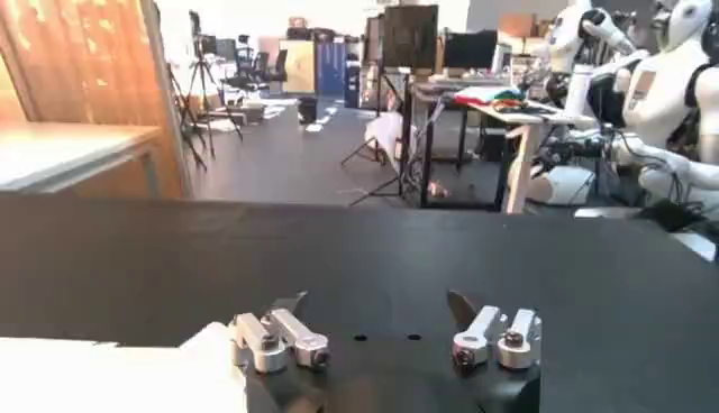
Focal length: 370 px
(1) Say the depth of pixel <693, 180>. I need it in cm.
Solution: 137.8cm
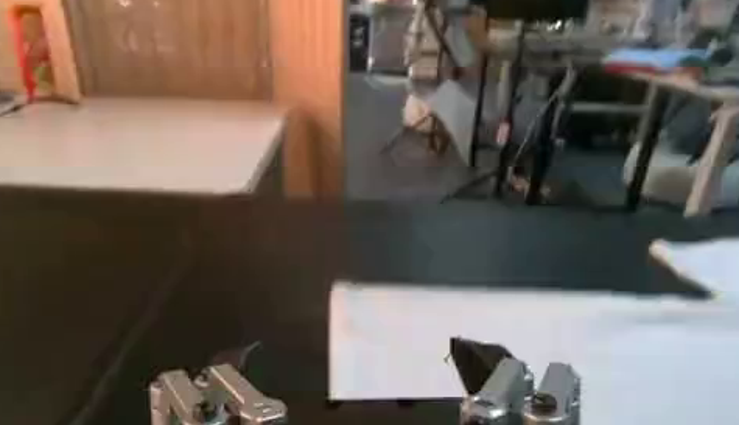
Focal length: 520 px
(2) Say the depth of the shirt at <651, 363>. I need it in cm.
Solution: 41.8cm
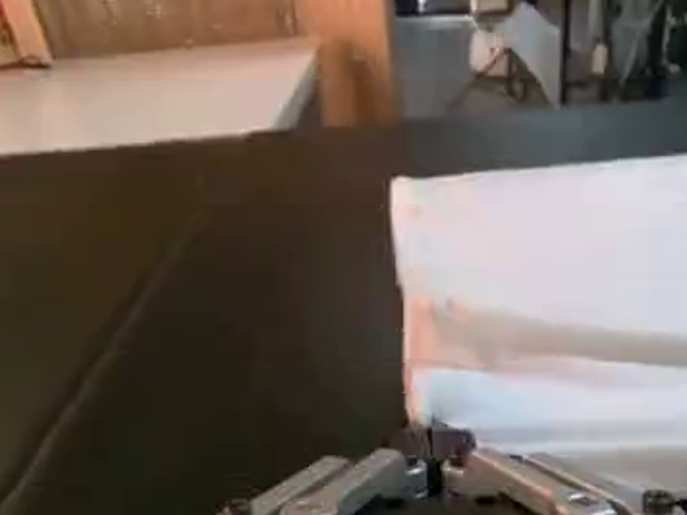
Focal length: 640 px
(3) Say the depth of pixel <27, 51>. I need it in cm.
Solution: 142.2cm
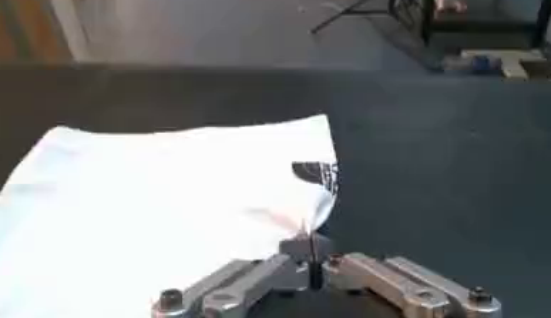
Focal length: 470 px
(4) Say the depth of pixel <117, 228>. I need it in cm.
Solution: 24.3cm
